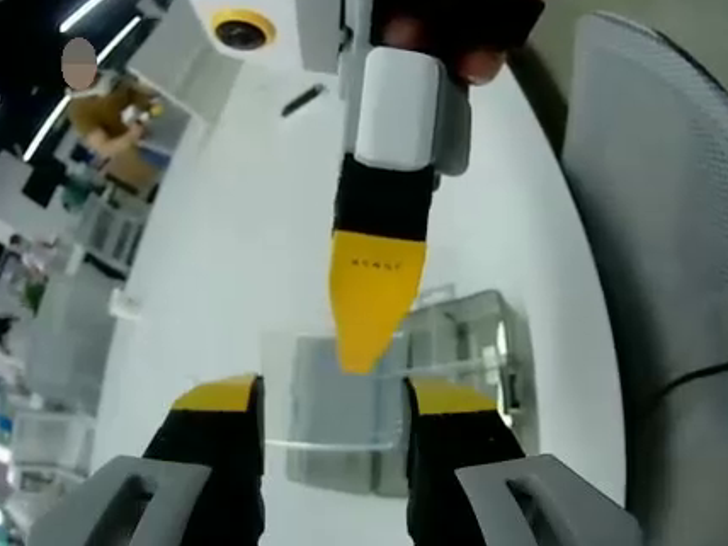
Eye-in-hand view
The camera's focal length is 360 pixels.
the box near (468, 335) depth from viewpoint: 12.5 in
the spot at (187, 48) distance from viewpoint: 38.7 in
depth of the spot at (596, 201): 11.0 in
the spot at (279, 296) z-depth: 19.7 in
sensor-to-spot at (322, 111) distance: 24.8 in
depth reading for the spot at (51, 204): 109.2 in
more distant: the spot at (381, 415) or the spot at (548, 24): The spot at (548, 24)
estimated 3D distance, the spot at (187, 48) to the box near (468, 335): 50.6 in
